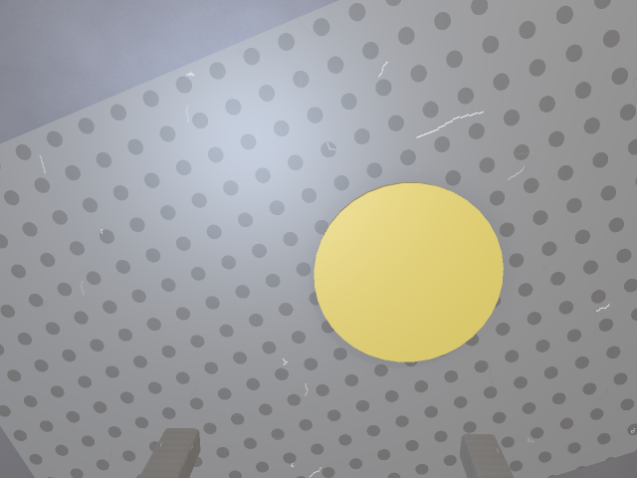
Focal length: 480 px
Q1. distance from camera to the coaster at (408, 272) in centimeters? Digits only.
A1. 23.8

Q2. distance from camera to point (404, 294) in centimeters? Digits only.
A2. 24.2

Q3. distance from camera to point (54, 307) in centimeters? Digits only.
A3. 26.2

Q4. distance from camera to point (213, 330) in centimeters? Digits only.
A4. 25.9

